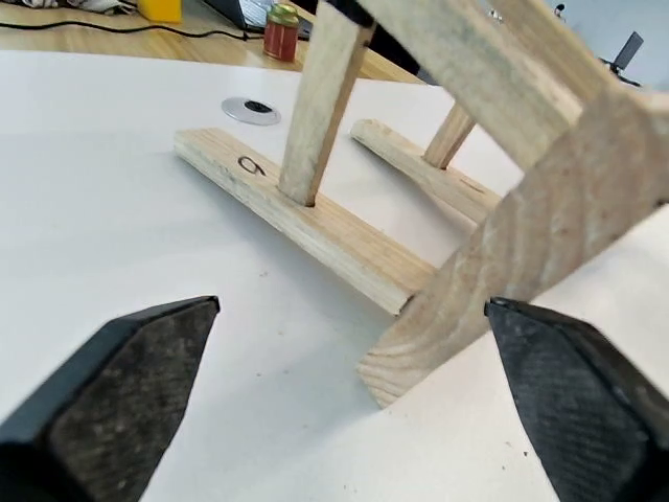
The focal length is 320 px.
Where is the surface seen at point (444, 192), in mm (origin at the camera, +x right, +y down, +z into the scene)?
(100, -81, 314)

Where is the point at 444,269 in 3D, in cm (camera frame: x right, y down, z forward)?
(3.9, -0.2, 12.2)

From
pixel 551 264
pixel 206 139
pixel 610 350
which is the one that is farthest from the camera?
pixel 206 139

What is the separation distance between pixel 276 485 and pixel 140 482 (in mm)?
78

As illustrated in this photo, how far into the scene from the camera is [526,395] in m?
0.077

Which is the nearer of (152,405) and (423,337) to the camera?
(152,405)

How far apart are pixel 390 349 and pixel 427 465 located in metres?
0.056

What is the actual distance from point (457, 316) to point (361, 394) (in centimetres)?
7.3

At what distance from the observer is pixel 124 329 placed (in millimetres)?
63

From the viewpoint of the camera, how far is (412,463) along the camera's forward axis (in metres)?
0.148

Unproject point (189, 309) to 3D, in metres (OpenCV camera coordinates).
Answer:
(-0.040, 0.009, 0.082)

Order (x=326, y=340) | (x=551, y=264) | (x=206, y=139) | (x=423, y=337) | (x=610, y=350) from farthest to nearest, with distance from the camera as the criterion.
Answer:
(x=206, y=139), (x=326, y=340), (x=423, y=337), (x=551, y=264), (x=610, y=350)

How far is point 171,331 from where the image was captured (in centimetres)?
7.4

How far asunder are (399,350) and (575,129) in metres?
0.102

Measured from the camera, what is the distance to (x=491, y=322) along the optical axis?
3.53 inches

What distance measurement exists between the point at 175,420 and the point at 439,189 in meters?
0.301

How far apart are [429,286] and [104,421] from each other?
10.8 centimetres

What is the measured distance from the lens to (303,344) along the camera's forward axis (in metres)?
0.175

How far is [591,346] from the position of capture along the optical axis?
6.2 cm

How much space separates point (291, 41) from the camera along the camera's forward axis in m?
0.516

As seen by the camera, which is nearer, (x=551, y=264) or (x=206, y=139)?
(x=551, y=264)

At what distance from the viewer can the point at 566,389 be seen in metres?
0.063
